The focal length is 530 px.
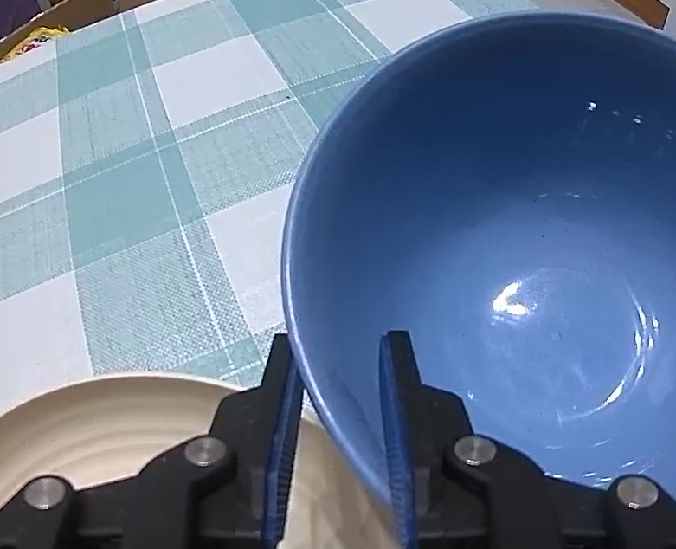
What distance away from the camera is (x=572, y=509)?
71 millimetres

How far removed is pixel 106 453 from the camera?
17.8cm

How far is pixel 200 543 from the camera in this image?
2.60 inches

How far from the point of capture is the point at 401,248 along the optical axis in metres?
0.175

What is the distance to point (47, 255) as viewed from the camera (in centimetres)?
25.6

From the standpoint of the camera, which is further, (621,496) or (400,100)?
(400,100)

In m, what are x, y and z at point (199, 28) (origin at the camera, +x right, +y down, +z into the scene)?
(-0.106, -0.184, 0.362)

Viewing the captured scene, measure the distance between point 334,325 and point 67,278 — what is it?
6.97 inches

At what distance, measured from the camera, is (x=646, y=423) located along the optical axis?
0.534ft

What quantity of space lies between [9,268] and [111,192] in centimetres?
7.4

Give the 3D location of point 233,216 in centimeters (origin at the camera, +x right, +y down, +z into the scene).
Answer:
(-5.2, -2.9, 26.2)

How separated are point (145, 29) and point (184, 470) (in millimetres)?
391

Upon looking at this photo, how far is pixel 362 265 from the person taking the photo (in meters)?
0.156

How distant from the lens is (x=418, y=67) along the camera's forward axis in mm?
151

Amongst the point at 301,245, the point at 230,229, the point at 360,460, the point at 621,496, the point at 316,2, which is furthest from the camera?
the point at 316,2

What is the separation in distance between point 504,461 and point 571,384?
119 millimetres

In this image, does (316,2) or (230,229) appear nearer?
(230,229)

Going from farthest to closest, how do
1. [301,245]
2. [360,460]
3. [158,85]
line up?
[158,85] → [301,245] → [360,460]

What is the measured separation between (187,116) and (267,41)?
8.8 cm

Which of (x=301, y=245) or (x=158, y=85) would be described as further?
(x=158, y=85)

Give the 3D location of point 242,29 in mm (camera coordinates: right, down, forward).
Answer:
(-71, -179, 357)

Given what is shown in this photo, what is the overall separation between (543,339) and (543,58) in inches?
3.99

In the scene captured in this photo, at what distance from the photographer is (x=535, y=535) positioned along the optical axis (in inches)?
2.43
